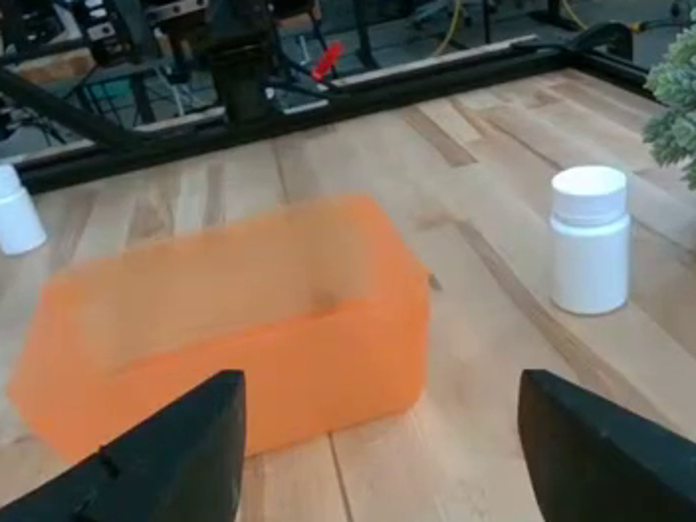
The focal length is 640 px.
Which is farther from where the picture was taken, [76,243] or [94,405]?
[76,243]

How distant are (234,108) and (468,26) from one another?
4033 millimetres

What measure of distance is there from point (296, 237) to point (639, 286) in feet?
0.647

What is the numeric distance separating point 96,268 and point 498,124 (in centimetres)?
43.1

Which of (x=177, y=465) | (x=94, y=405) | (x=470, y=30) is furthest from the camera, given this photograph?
(x=470, y=30)

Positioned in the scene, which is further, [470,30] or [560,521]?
[470,30]

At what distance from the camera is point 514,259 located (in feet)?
1.382

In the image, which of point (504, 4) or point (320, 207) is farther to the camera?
point (504, 4)

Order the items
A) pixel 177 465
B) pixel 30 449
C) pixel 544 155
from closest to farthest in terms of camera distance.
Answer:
pixel 177 465 → pixel 30 449 → pixel 544 155

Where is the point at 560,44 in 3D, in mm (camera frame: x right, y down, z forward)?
(246, -251, 767)

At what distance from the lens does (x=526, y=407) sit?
101 millimetres

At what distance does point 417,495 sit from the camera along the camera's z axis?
269 mm

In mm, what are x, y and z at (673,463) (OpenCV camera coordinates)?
(35, 22, 70)

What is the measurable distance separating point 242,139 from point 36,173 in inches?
9.31

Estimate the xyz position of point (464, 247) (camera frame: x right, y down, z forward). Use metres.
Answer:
(0.080, -0.009, 0.446)

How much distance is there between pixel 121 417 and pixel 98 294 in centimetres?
9.4

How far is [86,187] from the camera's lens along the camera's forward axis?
70.3 centimetres

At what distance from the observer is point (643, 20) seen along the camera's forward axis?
3.897 meters

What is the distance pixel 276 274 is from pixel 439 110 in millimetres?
410

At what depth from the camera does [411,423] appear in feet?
1.003

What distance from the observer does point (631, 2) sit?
4.428 m

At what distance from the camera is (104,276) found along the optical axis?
34.3 centimetres

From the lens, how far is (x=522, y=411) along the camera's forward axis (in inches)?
4.09
